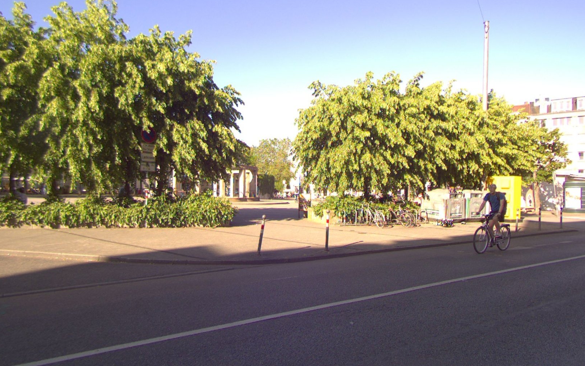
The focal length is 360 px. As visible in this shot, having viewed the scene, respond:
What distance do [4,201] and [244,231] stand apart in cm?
843

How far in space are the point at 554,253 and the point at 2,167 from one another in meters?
16.9

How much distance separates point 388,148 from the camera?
16824 mm

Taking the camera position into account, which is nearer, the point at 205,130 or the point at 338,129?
the point at 205,130

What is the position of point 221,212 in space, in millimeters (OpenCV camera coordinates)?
(-2857, 1122, 14068)

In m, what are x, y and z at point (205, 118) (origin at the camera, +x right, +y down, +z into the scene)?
(-3.46, -2.47, 14.01)

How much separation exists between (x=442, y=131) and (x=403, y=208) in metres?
5.18

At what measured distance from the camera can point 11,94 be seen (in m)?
11.3

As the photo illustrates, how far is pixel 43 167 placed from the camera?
11.7 meters

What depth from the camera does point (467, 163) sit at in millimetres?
19255

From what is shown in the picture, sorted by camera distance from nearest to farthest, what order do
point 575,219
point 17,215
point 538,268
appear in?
point 538,268, point 17,215, point 575,219

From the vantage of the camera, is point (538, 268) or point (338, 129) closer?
point (538, 268)

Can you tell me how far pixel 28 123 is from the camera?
37.6 ft

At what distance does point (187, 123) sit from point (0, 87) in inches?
233

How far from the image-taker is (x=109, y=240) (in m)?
9.67

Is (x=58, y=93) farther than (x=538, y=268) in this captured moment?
Yes

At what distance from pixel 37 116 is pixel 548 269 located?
14.9m

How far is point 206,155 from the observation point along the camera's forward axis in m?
14.4

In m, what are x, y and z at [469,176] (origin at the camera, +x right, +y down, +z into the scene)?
(10.57, -0.38, 21.72)

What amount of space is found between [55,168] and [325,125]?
10977 millimetres

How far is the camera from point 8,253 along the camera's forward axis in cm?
803

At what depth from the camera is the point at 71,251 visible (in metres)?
8.05

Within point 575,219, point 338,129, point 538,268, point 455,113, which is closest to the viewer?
point 538,268
